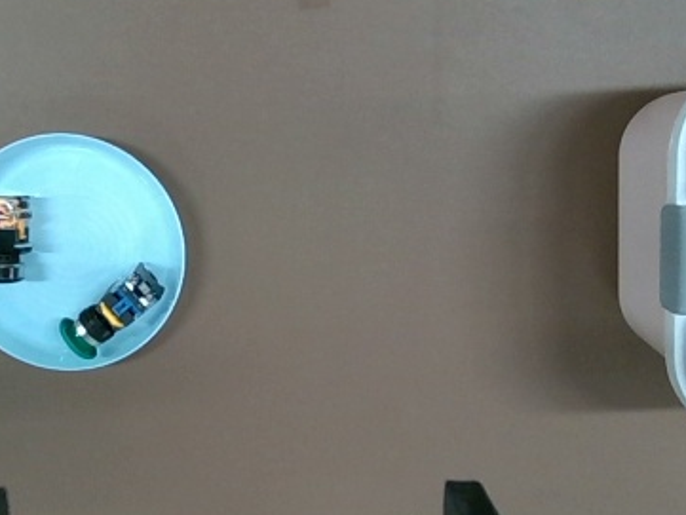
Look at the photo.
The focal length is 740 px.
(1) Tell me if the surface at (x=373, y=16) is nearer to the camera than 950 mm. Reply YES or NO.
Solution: YES
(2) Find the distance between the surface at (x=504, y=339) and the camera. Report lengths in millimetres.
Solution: about 604 mm
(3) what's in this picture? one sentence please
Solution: a light blue plate holding two small electrical-looking parts sits on the left of a brownish surface, with a pale box partly in view on the right.
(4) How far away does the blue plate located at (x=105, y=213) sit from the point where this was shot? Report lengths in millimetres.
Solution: about 560 mm
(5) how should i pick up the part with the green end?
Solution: grip it gently around its middle and lift it straight up so it doesn't roll or snag.
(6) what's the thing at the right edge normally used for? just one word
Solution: storage
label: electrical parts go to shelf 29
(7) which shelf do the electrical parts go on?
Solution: they go on shelf 29.
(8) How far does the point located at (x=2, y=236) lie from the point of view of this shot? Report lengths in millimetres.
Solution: about 534 mm
